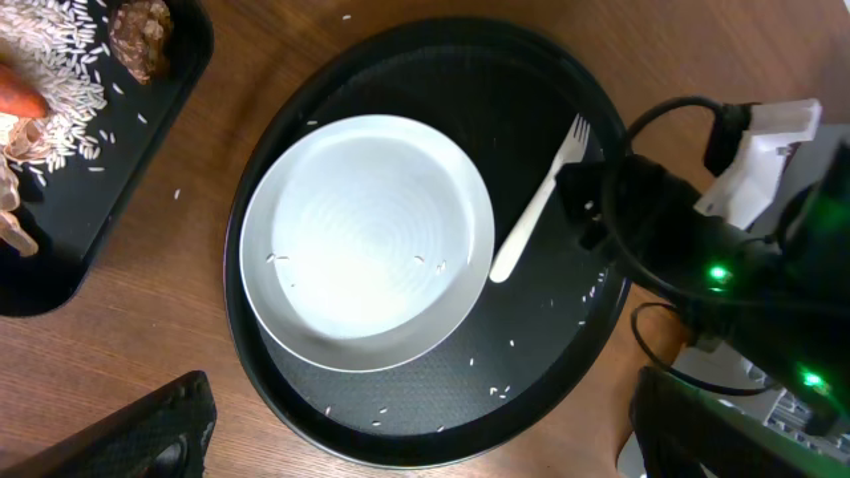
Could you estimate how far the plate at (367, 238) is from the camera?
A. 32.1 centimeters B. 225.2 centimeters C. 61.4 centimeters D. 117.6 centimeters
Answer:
A. 32.1 centimeters
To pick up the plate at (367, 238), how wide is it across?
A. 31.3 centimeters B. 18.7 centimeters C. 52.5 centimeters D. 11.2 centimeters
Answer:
B. 18.7 centimeters
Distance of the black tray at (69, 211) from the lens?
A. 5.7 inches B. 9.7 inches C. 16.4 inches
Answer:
B. 9.7 inches
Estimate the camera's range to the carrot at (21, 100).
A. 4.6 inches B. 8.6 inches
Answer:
B. 8.6 inches
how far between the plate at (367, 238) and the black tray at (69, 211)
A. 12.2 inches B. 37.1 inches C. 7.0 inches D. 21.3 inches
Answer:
C. 7.0 inches
